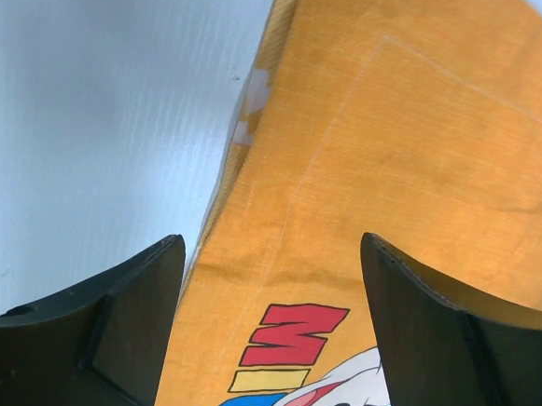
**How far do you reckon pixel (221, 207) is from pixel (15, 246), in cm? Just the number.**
11.3

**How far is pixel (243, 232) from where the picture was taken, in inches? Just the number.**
9.1

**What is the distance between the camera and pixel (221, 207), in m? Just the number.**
0.217

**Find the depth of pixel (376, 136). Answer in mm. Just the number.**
224

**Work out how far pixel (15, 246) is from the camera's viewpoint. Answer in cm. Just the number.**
19.5

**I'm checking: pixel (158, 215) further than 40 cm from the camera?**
no

